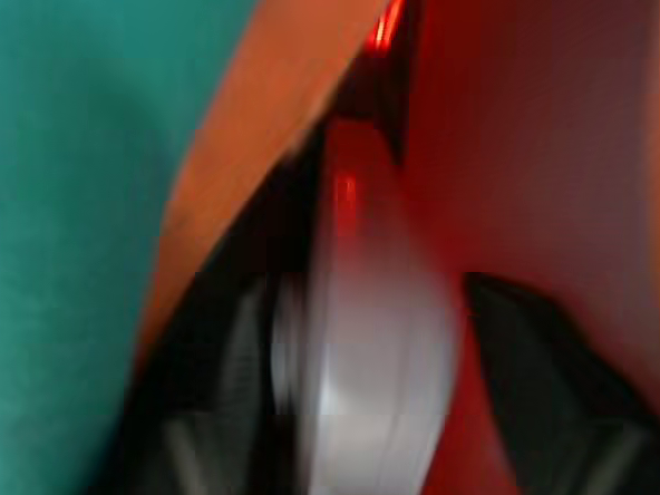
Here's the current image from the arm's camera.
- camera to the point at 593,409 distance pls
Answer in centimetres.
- 6.0 cm.
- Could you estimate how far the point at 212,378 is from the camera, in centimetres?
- 6.2 cm.
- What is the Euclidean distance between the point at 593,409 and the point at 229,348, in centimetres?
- 5.4 cm.
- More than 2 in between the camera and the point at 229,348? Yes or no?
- Yes.
